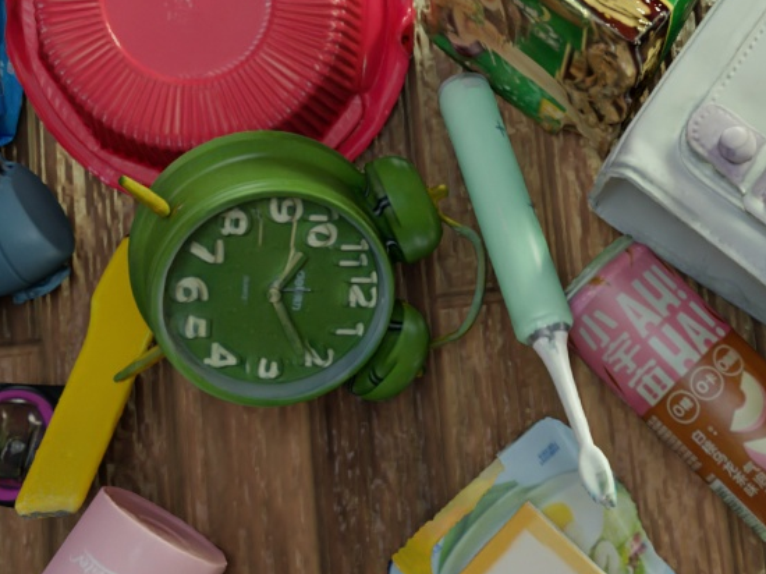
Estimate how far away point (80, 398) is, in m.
0.572
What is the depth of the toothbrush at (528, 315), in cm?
55.1
